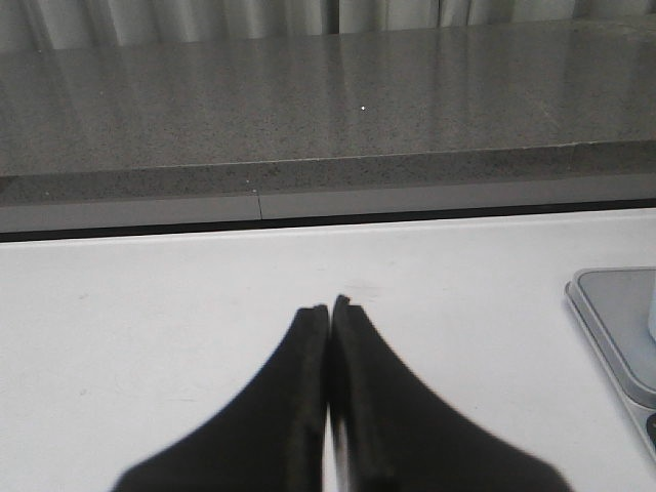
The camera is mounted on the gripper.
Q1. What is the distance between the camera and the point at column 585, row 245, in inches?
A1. 22.5 in

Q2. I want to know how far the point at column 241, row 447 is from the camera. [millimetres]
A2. 65 mm

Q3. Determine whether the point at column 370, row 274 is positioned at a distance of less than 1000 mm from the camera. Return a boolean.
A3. true

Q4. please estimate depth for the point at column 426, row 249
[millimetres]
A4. 582 mm

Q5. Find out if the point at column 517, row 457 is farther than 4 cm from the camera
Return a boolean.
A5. true

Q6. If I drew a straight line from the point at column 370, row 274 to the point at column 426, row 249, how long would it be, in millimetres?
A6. 79 mm

